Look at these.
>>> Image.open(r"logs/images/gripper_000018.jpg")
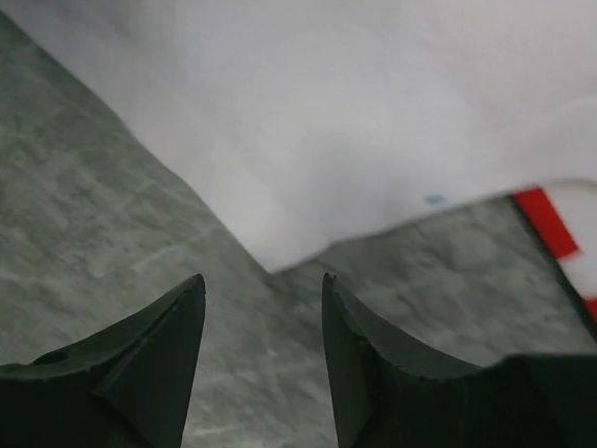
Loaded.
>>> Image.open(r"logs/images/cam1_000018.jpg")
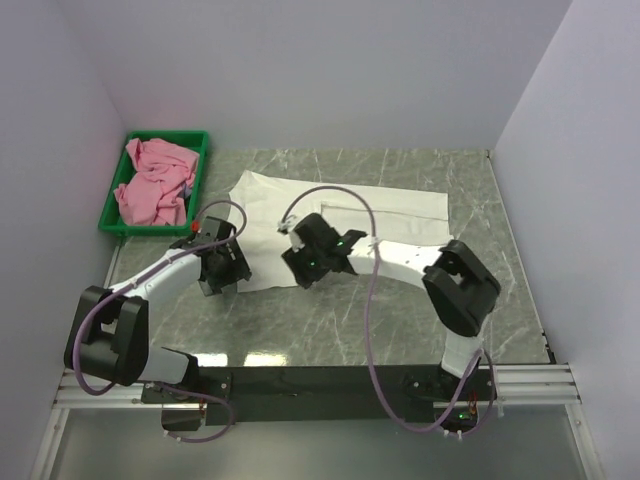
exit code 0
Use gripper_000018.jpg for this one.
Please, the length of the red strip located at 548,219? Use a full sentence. The maximum extent of the red strip located at 548,219 is roughly 0.030 m.
